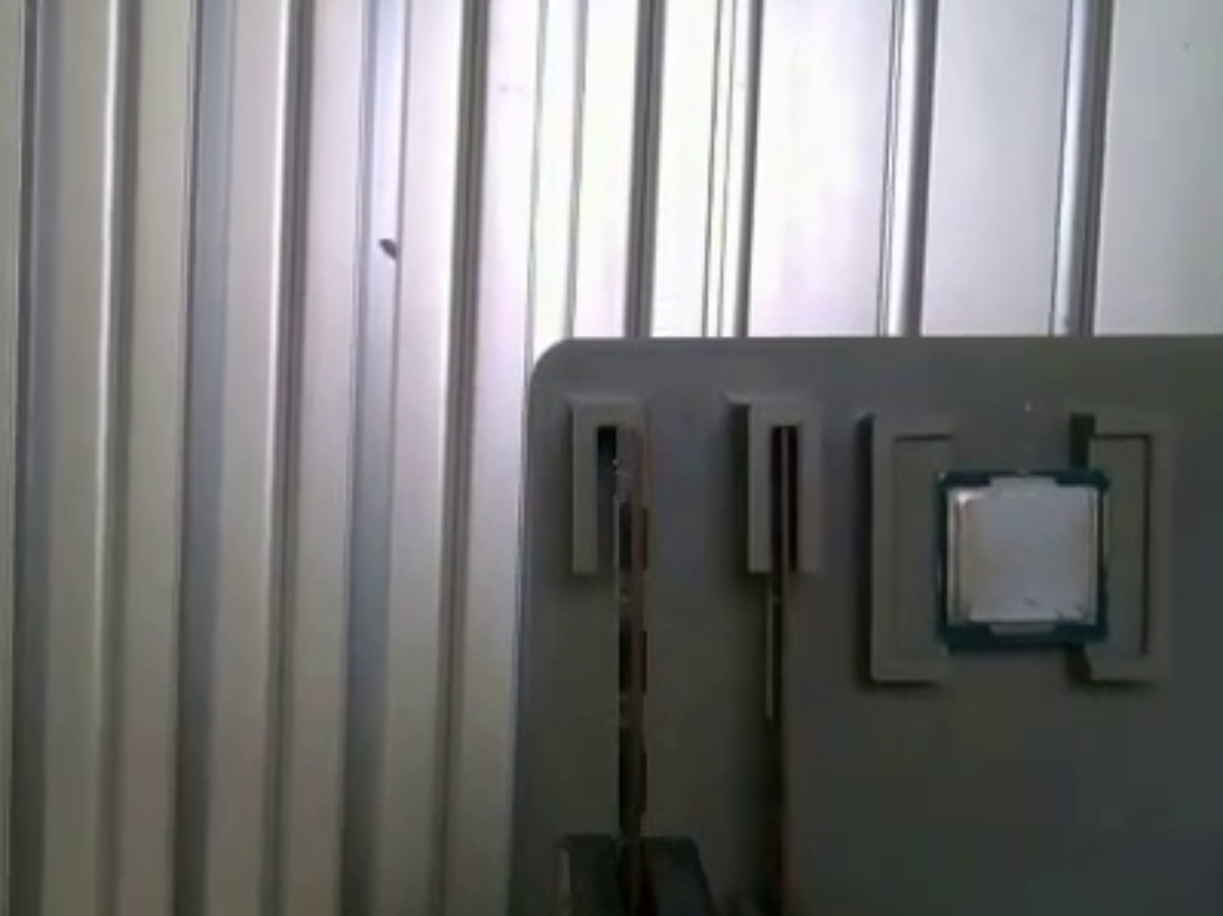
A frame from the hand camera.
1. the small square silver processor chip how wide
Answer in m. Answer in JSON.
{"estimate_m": 0.03}
